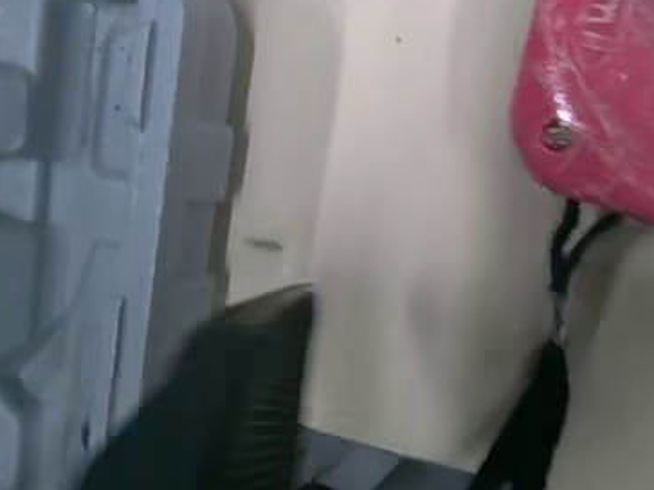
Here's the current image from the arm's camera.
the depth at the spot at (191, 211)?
The photo places the spot at (191, 211) at a depth of 11.7cm.

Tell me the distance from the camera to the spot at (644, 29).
From where the picture was taken, the spot at (644, 29) is about 8.3cm away.

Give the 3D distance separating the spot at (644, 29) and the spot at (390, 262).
Between the spot at (644, 29) and the spot at (390, 262), the distance is 5.5cm.

